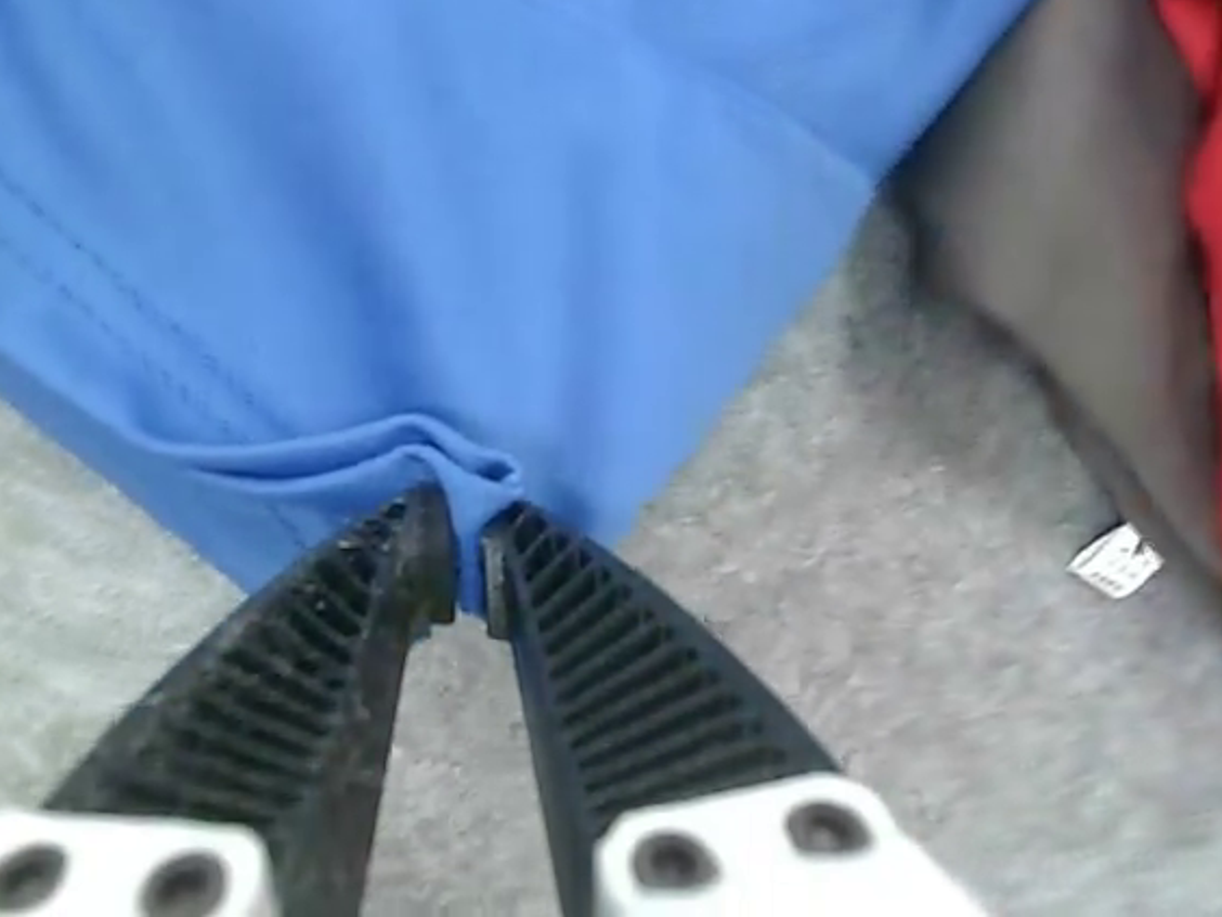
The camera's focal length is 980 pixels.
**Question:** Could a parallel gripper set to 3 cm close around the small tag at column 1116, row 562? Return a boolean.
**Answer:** true

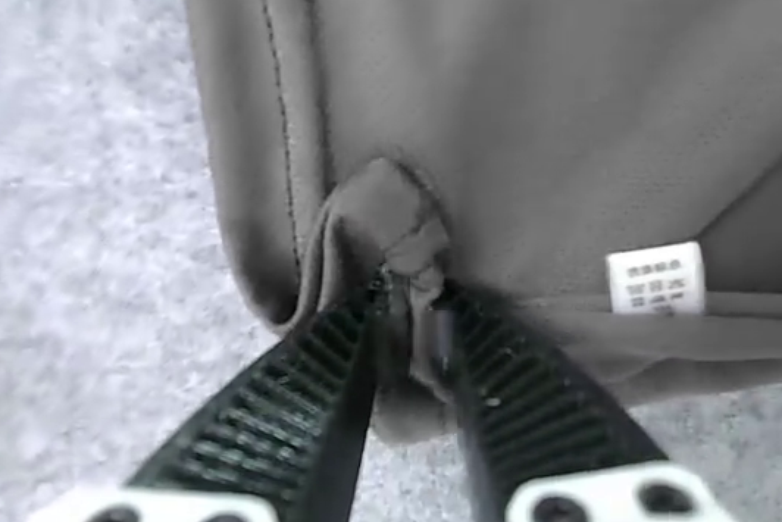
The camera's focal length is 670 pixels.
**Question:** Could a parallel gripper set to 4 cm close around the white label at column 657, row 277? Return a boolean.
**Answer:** true

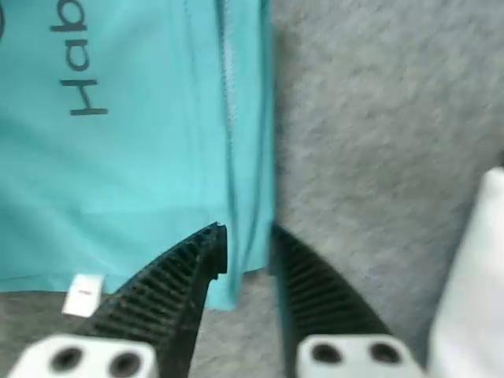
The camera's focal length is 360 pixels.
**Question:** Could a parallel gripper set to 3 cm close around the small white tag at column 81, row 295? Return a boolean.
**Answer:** true

